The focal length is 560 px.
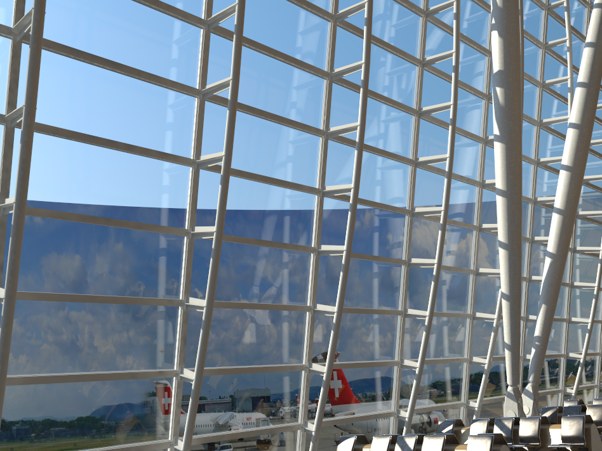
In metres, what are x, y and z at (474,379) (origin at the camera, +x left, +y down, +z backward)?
(-4.48, 3.96, -14.11)

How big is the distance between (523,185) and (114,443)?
1267cm

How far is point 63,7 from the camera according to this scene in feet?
26.0

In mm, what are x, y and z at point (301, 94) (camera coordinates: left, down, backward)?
(-7, -2395, -10616)

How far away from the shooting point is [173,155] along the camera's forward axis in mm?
8790

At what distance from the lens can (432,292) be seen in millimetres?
11672

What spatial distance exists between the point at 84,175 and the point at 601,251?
49.8 ft

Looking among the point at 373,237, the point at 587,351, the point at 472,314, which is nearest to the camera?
the point at 373,237

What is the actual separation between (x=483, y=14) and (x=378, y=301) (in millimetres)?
8012

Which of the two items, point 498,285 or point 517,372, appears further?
point 498,285

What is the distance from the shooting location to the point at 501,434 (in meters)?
7.80

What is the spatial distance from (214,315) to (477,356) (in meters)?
8.03

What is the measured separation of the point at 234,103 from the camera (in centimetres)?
839

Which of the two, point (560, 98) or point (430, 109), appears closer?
point (430, 109)

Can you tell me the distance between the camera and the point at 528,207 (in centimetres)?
1598

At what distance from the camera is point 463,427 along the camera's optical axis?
1138 cm

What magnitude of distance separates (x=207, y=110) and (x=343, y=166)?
10.3ft

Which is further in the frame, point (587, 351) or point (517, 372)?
point (587, 351)

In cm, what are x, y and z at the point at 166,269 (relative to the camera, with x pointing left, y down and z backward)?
(209, 69, -869)

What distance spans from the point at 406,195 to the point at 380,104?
2018 mm

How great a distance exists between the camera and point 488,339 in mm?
14538

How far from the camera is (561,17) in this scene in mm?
17219

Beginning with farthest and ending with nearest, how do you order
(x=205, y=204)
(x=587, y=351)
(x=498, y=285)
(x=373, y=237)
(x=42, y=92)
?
1. (x=587, y=351)
2. (x=498, y=285)
3. (x=373, y=237)
4. (x=205, y=204)
5. (x=42, y=92)
